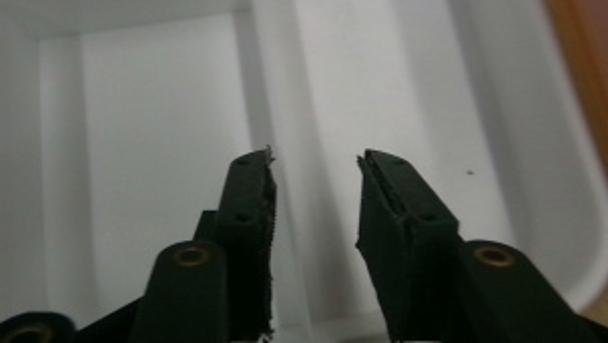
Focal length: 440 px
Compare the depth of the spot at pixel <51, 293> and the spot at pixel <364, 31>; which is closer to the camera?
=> the spot at pixel <51, 293>
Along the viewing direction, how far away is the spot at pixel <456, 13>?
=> 6.1 inches
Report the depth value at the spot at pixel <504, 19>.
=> 6.0 inches
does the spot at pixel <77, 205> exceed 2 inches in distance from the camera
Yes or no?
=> yes
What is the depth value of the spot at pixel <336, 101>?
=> 5.7 inches
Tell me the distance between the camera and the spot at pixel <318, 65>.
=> 5.8 inches
